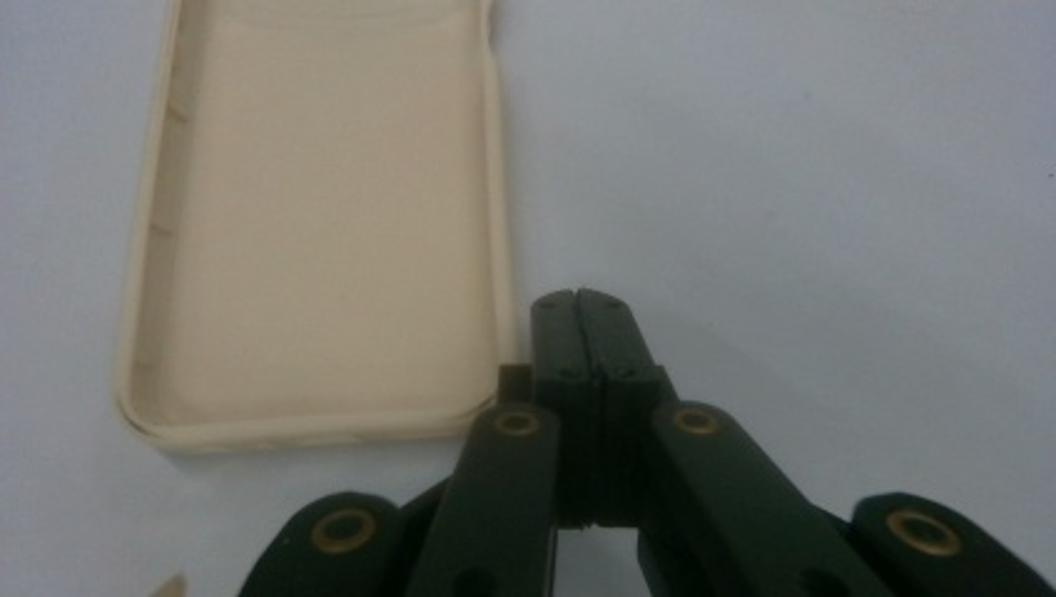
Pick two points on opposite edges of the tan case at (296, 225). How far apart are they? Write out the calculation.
Real span ≈ 9.0 cm
Edges: (135, 225), (504, 225)
Apparent span = 504 − 135 = 369 px
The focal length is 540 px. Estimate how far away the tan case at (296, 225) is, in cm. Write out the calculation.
Distance = focal length × real span / apparent span = 540 × 9.0 / 369 = 13.2 cm
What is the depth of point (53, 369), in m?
0.120
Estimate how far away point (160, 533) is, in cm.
11.0
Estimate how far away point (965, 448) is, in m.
0.116
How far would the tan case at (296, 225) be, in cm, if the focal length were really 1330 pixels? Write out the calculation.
Distance = focal length × real span / apparent span = 1330 × 9.0 / 369 = 32.4 cm
